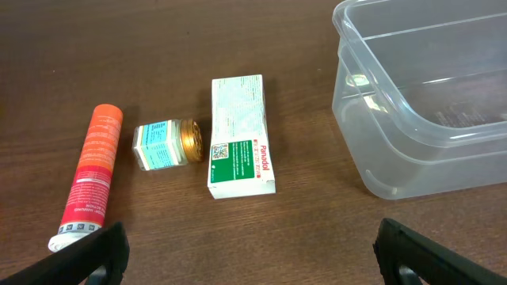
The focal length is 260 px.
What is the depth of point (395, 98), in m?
0.15
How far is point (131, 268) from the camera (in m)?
0.19
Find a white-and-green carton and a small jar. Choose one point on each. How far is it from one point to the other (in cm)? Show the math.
White-and-green carton: at (240, 174), depth ≈ 19.8 cm
Small jar: at (168, 141), depth ≈ 21.2 cm
Difference across the image ≈ 6.5 cm
Depth difference = 21.2 − 19.8 = 1.4 cm
Distance = √(difference across the image² + depth difference²) = √(6.5² + 1.4²) = 6.6 cm
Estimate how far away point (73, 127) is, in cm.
28.1
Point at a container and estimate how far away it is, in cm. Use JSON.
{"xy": [420, 100], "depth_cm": 25.6}
